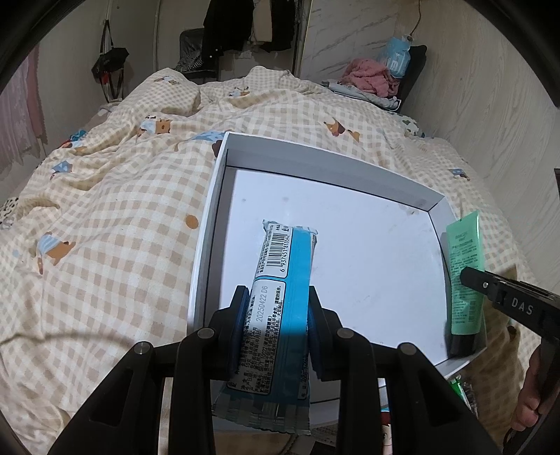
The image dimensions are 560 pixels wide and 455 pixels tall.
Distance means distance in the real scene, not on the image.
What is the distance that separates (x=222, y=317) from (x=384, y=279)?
13.9 cm

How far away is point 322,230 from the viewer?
0.17m

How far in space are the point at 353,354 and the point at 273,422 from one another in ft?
0.14

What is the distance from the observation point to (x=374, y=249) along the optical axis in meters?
0.18

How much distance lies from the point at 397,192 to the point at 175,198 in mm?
220

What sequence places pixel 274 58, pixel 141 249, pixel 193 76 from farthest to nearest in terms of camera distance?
1. pixel 274 58
2. pixel 193 76
3. pixel 141 249

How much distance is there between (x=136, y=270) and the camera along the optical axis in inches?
4.22

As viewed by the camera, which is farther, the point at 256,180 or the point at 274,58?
the point at 274,58

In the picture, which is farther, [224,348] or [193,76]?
[193,76]

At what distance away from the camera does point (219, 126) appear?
0.671 feet

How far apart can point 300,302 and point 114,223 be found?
13.4cm

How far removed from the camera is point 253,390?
74 mm

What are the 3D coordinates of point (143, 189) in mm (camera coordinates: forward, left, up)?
(137, 98, 37)

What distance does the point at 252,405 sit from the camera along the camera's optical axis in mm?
69

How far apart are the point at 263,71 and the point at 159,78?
1.042ft

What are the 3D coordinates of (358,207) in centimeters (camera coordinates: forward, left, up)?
(19.8, -8.3, 3.0)

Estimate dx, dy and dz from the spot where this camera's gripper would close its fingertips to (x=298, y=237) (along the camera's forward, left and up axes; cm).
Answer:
(0.7, -1.6, 3.6)

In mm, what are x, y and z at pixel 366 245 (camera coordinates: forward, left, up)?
(178, -82, -6)

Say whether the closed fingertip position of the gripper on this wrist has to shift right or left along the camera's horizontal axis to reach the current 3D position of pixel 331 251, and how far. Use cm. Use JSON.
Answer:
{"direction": "right", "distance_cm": 4.5}

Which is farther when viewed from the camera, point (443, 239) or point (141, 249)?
point (443, 239)

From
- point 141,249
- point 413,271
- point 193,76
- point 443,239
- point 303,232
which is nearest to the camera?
point 141,249

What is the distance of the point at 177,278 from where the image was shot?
0.12 meters

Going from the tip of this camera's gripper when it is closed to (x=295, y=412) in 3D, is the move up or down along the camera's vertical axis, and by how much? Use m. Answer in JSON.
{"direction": "down", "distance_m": 0.037}

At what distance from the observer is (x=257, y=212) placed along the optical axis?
16.5cm

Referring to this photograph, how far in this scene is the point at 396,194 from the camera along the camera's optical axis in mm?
211

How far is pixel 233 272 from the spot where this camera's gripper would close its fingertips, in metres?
0.03

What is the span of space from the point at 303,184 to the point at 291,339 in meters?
0.14
